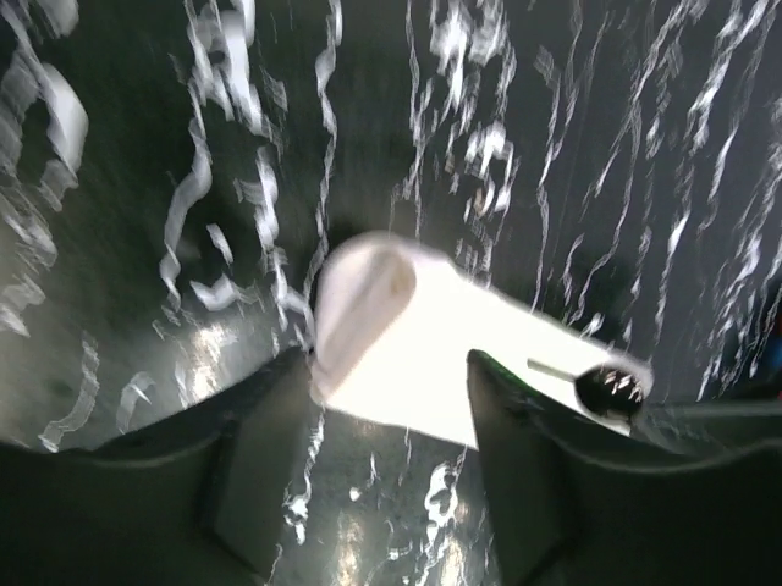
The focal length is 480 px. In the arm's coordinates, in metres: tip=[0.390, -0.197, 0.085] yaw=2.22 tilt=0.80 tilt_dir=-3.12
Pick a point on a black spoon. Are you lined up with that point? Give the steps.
Black spoon: pixel (609, 391)
Going straight down, the gripper lands at: (300, 304)
Offset right in the picture ≈ 0.202 m
Offset up in the picture ≈ -0.082 m
Picture right, in the arm's axes = (cos(yaw), sin(yaw)) = (cos(2.22), sin(2.22)) = (-0.605, 0.797)
Picture up, in the arm's axes = (-sin(yaw), cos(yaw)) = (-0.797, -0.605)
Move = offset right × picture right + offset up × picture up = 0.202 × (-0.605, 0.797) + (-0.082) × (-0.797, -0.605) = (-0.057, 0.211) m
Target = tip + move = (0.390, -0.197) + (-0.057, 0.211) = (0.333, 0.014) m
Distance to move = √((-0.057)² + 0.211²) = 0.219 m
Lined up (within 0.02 m)? 0.219 ≥ 0.02, so no
